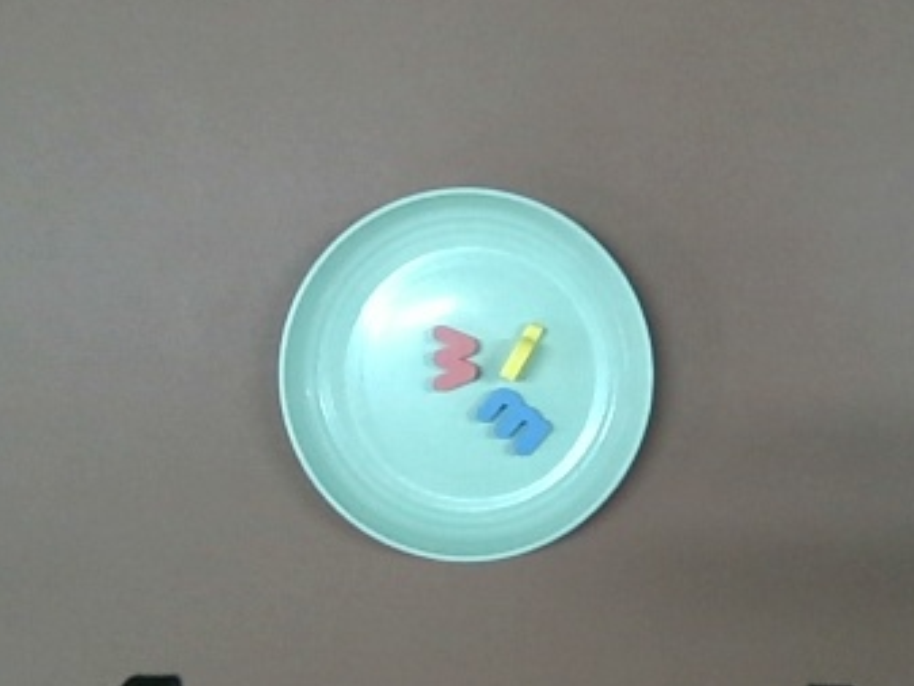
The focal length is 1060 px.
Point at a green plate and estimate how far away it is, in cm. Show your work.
Location: (454, 465)
Endpoints: (280, 374), (652, 374)
Apparent span = 652 - 280 = 372 px
Real span ~ 19.9 cm
Distance = focal length * real span / apparent span = 1060 * 19.9 / 372 = 56.7 cm
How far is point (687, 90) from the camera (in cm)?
58.4
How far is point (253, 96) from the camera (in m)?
0.58
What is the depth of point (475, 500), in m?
0.58
